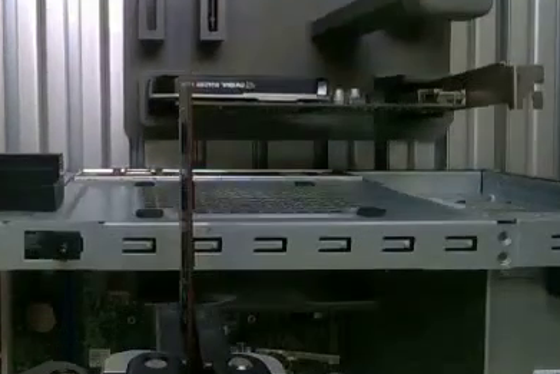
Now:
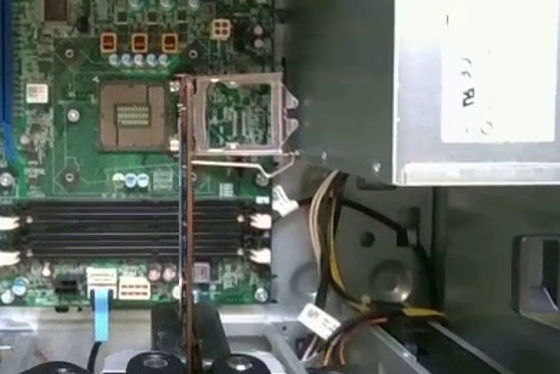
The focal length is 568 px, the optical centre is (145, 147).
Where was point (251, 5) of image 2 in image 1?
hidden
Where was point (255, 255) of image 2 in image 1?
out of view
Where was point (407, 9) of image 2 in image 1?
out of view
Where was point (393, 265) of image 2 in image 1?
out of view
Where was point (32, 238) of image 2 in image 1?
out of view
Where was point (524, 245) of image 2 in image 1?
out of view
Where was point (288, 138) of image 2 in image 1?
out of view
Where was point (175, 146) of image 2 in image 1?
out of view
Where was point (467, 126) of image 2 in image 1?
out of view
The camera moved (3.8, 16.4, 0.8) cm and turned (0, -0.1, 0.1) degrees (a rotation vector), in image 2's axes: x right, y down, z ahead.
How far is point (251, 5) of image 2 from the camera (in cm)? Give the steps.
Same point in image 1: hidden, so can't triangulate
Depth ≈ 34.4 cm
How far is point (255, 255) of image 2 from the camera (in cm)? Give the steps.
Same point in image 1: out of view, so can't triangulate
Depth ≈ 33.6 cm
